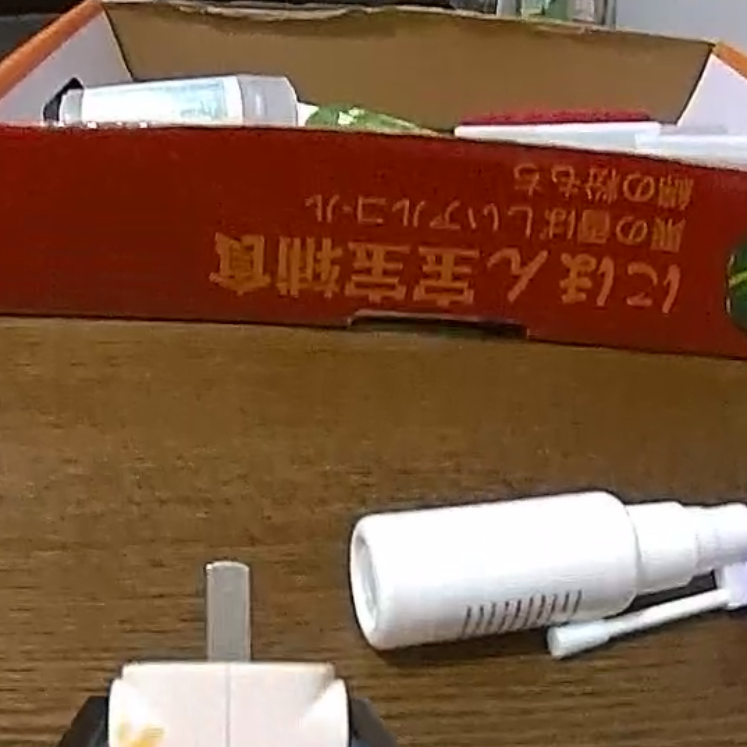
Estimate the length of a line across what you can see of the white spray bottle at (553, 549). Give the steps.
True span ≈ 2.9 cm
Edge pixels: (548, 496), (561, 628)
Span in pixels = √((561 - 548)² + (628 - 496)²) = 133 px
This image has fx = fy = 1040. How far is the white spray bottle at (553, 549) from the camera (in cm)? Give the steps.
Depth = focal length × true span / span in pixels = 1040 × 2.9 / 133 = 22.7 cm
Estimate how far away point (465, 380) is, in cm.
31.6
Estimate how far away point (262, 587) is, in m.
0.24
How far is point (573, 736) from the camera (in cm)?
20.2
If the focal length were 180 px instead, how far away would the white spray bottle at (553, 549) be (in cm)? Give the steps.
Depth = focal length × true span / span in pixels = 180 × 2.9 / 133 = 3.9 cm
